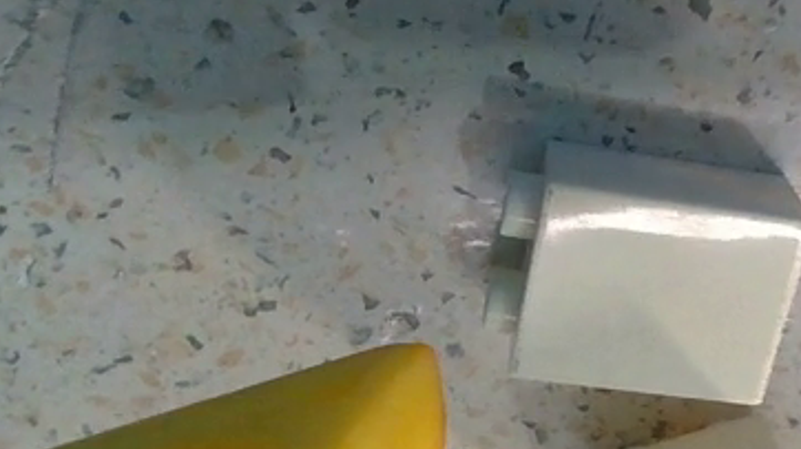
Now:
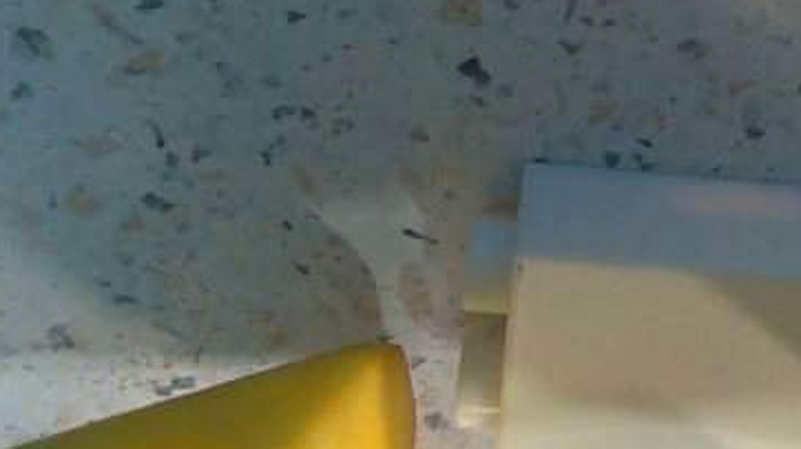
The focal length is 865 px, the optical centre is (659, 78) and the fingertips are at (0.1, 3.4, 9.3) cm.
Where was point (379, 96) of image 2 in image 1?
[451, 84]
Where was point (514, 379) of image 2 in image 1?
[532, 293]
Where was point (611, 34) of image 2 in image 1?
[614, 50]
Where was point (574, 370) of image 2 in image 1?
[576, 292]
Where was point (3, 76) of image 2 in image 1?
[194, 52]
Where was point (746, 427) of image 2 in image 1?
[695, 337]
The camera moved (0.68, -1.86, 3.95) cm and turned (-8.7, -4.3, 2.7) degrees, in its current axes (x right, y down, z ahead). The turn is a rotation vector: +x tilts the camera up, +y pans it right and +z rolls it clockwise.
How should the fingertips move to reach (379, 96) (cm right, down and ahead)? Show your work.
In image 1: (451, 84)
Lens distortion: small
Without the rotation = (451, 84) rotated by (8.7, 4.3, -2.7) degrees = (514, -39)
Parallax in x = 514 - 379 = 135 px
Pixels from centre = 514 - 659 = -145 px
Depth = (focal length · move right - pixels from centre · move ahead) / parallax = (865 · 0.68 - (-145) · 3.95) / 135 = (588.2 - (-572.75)) / 135 = 1160.95 / 135 = 8.6 cm
Right of the camera = (x - centre x) · depth / focal length = (379 - 659) · 8.6 / 865 = -2.8 cm
Down from the camera = (y - centre y) · depth / focal length = (96 - 78) · 8.6 / 865 = 0.2 cm
From the fingertips = (right, down, depth) - fingertips = (-2.8, 0.2, 8.6) - (0.1, 3.4, 9.3) = (-2.9, -3.2, -0.7) cm
Is that point where the fingertips would close? no
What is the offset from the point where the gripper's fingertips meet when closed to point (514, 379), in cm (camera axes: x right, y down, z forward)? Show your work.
In image 1: (532, 293)
Lens distortion: small
Without the rotation = (532, 293) rotated by (8.7, 4.3, -2.7) degrees = (607, 160)
Parallax in y = 160 - 379 = -219 px
Pixels from centre = 160 - 78 = 82 px
Depth = (focal length · move down - pixels from centre · move ahead) / parallax = (865 · (-1.86) - 82 · 3.95) / (-219) = (-1608.9 - 323.9) / (-219) = -1932.8 / (-219) = 8.8 cm
Right of the camera = (x - centre x) · depth / focal length = (514 - 659) · 8.8 / 865 = -1.5 cm
Down from the camera = (y - centre y) · depth / focal length = (379 - 78) · 8.8 / 865 = 3.1 cm
From the fingertips = (right, down, depth) - fingertips = (-1.5, 3.1, 8.8) - (0.1, 3.4, 9.3) = (-1.6, -0.3, -0.5) cm
Is that point where the fingertips would close? yes
